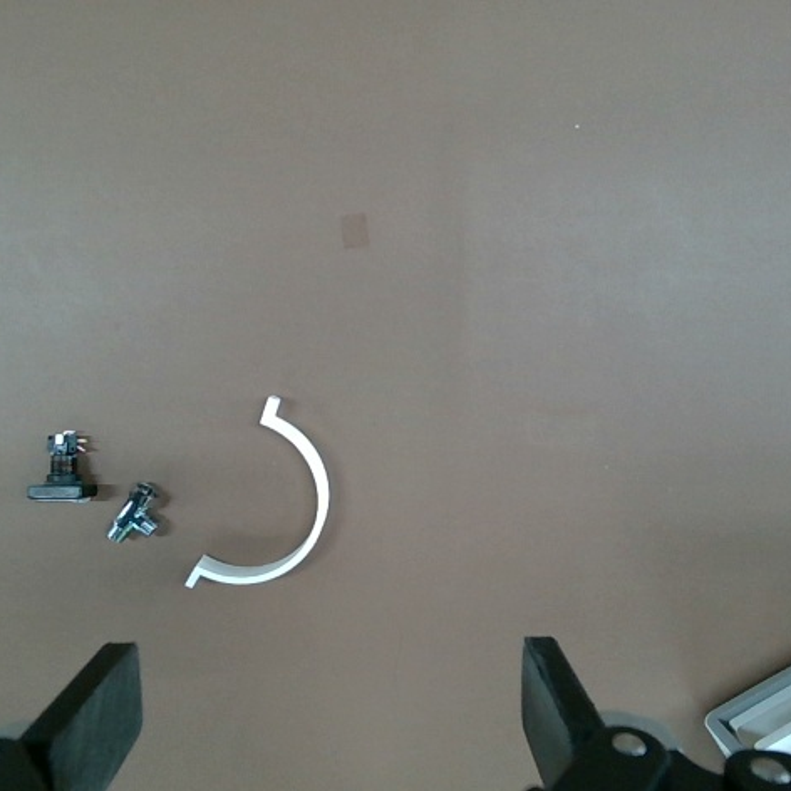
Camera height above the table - 59.5 cm.
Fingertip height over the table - 43.8 cm.
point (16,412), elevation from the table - 0.0 cm.
